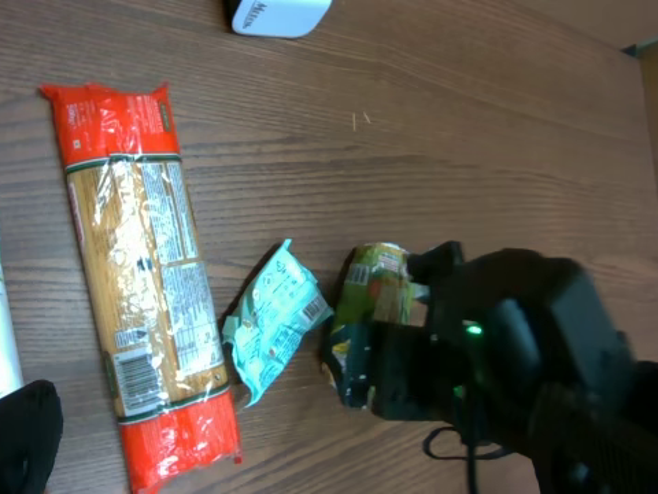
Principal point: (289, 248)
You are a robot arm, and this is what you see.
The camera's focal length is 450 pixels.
> Estimate the offset from the camera to the teal packet in centimetres, expressed along x right, y down, z forward.
(-0.5, 5.2, 37.5)
> Taking the point where the gripper's fingers meet when closed as the origin, give the x, y, z location of the white barcode scanner in centimetres along the camera axes, x right, y down, z forward.
(0.2, -24.4, 31.8)
